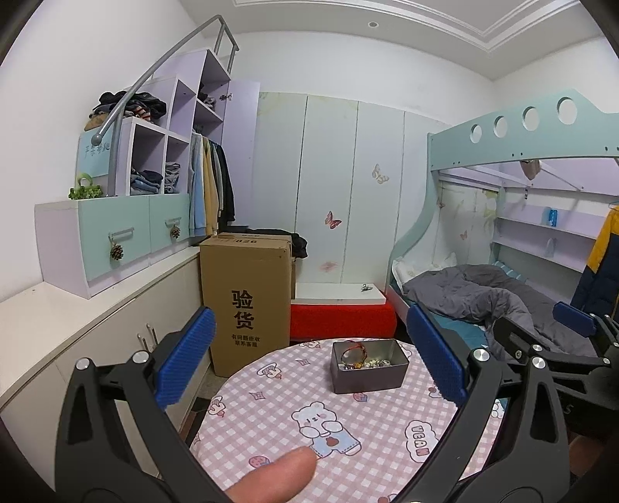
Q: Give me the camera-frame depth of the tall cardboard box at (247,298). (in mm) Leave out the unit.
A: 1111
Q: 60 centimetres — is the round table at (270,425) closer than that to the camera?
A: Yes
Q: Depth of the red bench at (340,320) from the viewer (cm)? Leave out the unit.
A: 153.9
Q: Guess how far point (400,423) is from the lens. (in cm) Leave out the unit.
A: 30.2
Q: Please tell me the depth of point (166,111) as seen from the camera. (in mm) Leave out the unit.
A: 815
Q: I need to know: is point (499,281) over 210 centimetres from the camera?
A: No
